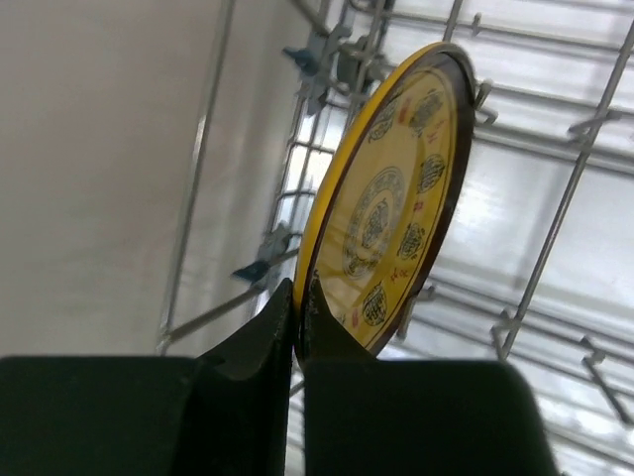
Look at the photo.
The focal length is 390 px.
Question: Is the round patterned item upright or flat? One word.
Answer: Upright

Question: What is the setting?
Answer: Inside a dishwasher rack

Question: So how far away from us is point column 86, row 173 in this picture?
Answer: 7.4 in

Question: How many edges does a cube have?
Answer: Twelve edges

Question: Looking at this photo, what's the depth of point column 71, row 274?
Answer: 7.8 in

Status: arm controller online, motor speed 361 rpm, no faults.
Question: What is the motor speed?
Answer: The motor speed is 361 rpm.

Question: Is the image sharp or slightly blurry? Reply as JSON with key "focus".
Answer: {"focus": "slightly blurry"}

Question: what is distance of the brown plate @ column 391, row 198 to the camera
Answer: 7.5 in

Question: Can you tell how far point column 112, row 41 is from the camera?
Answer: 7.0 in

